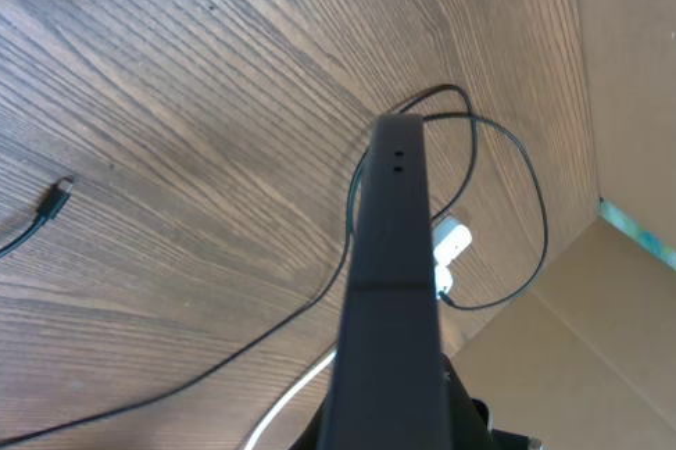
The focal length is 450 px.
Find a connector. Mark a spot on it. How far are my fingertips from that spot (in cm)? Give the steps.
Where the fingertips would meet: pixel (402, 374), depth ≈ 9.5 cm
Connector: pixel (61, 192), depth ≈ 30.3 cm
Ahead = object depth - fingertip depth = 30.3 - 9.5 = 20.8 cm
Right of the fingertips ≈ -23.3 cm
Down from the fingertips ≈ -4.9 cm
Total distance = sqrt(ahead^2 + right^2 + down^2) = sqrt(20.8^2 + (-23.3)^2 + (-4.9)^2) = 31.6 cm
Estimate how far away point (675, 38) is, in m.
0.44
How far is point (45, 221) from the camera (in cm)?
30.2
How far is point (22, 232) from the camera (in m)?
0.31
